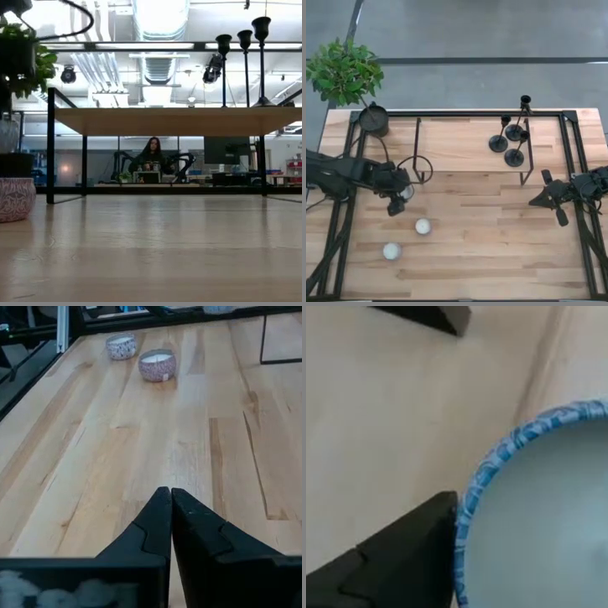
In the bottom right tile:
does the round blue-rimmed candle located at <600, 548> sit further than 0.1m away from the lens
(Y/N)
N
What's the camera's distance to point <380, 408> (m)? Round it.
Roughly 0.19m.
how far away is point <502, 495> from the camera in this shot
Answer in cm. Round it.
8cm, roughly.
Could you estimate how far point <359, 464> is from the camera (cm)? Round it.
Point <359, 464> sits about 19cm away.
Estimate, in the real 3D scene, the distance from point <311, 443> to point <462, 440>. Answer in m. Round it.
~0.06m
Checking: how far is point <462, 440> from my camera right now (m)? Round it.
Estimated at 0.19m.
